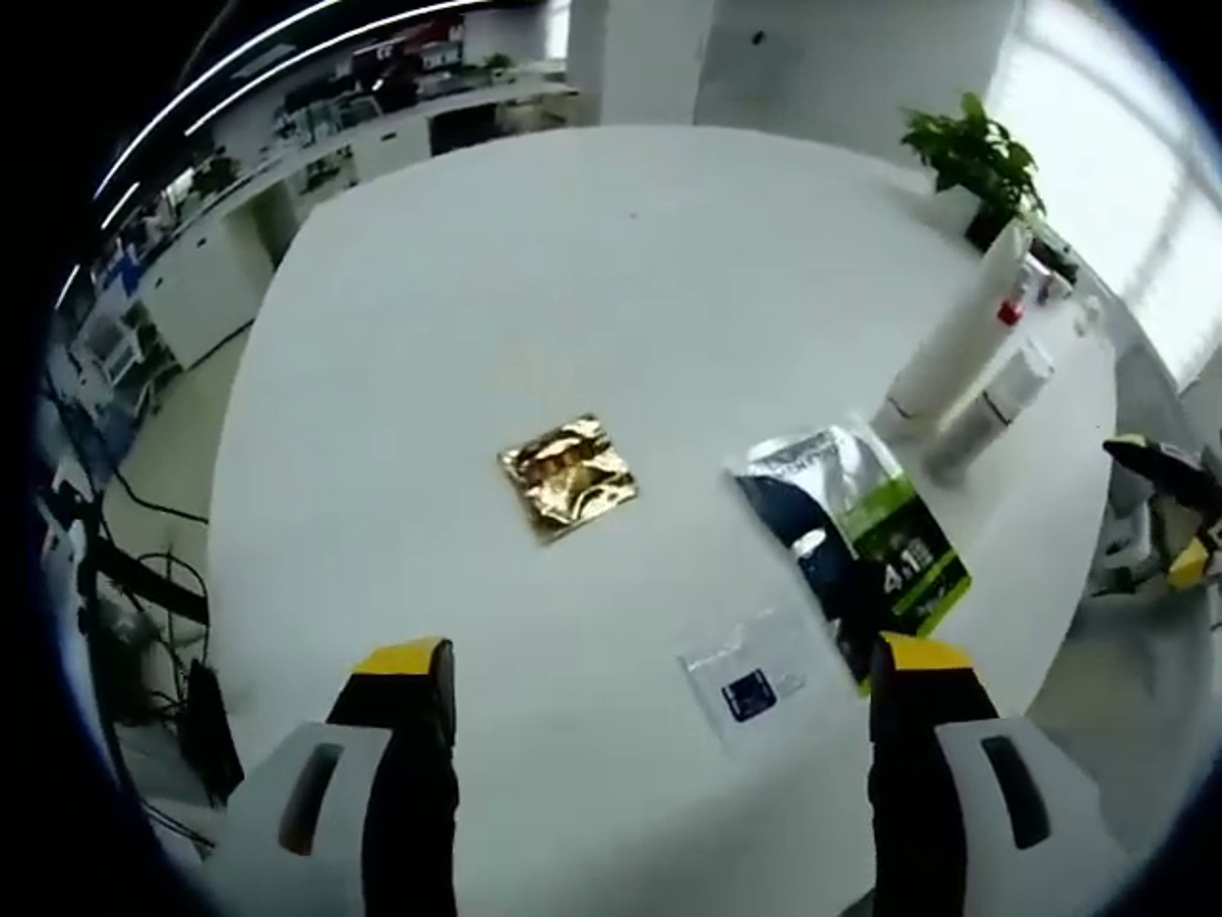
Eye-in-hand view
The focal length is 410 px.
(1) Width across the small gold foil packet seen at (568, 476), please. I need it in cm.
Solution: 5.9 centimeters.
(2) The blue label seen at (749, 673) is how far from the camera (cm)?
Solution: 17.8 centimeters.
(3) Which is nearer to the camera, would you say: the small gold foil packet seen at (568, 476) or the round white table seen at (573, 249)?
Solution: The small gold foil packet.
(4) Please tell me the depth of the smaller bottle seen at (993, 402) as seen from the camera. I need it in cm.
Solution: 17.7 centimeters.
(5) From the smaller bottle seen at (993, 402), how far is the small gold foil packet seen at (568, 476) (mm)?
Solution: 262 millimeters.
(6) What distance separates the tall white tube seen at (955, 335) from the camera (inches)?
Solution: 6.8 inches.
